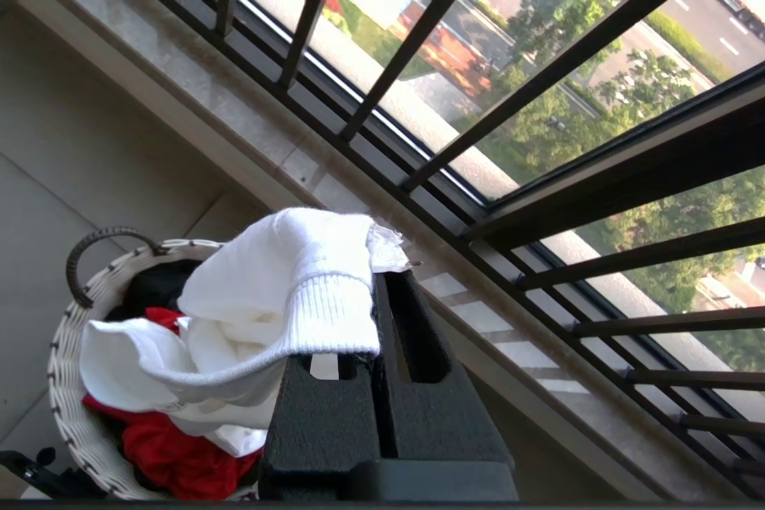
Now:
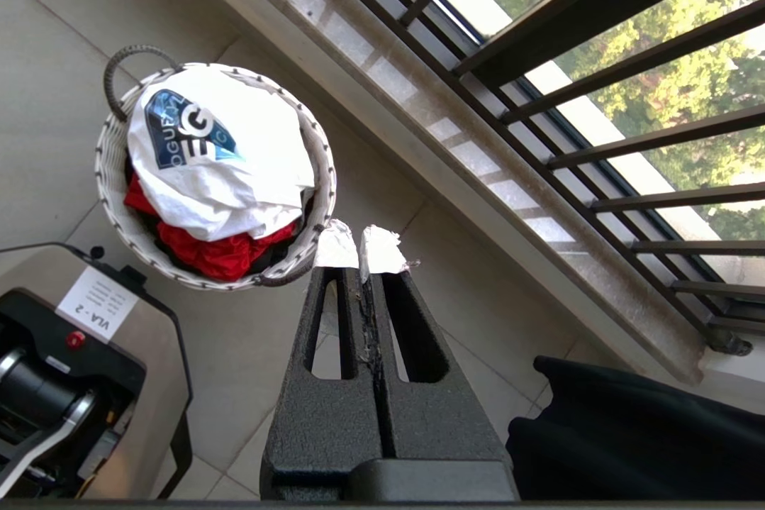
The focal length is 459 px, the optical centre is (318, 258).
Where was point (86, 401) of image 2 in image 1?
out of view
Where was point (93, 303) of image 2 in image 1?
out of view
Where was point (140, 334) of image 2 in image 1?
out of view
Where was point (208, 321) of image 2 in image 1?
out of view
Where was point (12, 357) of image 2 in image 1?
out of view
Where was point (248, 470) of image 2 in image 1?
out of view
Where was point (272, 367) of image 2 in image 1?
out of view
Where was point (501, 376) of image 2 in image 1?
out of view
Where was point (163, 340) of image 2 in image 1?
out of view
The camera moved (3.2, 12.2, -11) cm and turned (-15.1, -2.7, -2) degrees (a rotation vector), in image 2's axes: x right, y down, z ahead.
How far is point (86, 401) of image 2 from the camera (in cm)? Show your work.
Same point in image 1: out of view, so can't triangulate
Depth by eye ≈ 91.7 cm
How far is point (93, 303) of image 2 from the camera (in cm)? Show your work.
Same point in image 1: out of view, so can't triangulate
Depth by eye ≈ 87.6 cm
